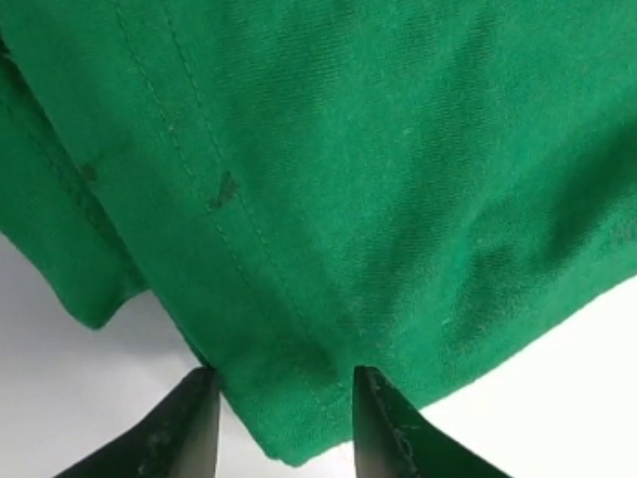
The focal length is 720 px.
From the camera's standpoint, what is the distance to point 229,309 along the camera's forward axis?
0.451 feet

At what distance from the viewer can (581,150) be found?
14.0cm

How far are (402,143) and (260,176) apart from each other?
2.5cm

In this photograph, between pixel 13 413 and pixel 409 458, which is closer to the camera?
pixel 409 458

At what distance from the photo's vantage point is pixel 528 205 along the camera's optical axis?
0.464ft

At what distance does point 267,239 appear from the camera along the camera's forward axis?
0.427 feet

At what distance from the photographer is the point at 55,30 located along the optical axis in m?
0.095

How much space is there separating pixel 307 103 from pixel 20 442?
0.106 metres

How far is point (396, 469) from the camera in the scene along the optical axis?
0.093 metres

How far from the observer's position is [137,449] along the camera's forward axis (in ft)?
0.315

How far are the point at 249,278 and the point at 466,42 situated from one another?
5.6cm

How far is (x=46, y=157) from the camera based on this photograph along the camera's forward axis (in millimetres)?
112

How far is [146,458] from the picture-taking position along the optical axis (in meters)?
0.092

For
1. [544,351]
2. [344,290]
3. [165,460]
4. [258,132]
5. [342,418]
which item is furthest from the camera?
[544,351]

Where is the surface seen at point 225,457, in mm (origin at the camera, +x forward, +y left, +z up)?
(183, 25, -57)

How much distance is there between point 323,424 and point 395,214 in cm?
5.8

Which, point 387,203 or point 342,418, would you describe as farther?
point 342,418

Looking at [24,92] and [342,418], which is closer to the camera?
[24,92]

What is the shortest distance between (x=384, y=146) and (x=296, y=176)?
16 mm

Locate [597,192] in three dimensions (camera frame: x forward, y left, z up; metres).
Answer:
(0.139, -0.053, 0.009)

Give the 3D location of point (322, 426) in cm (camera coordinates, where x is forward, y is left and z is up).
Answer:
(16.2, -0.1, -4.3)

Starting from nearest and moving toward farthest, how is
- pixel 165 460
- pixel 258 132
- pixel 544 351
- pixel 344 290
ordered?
pixel 165 460 → pixel 258 132 → pixel 344 290 → pixel 544 351
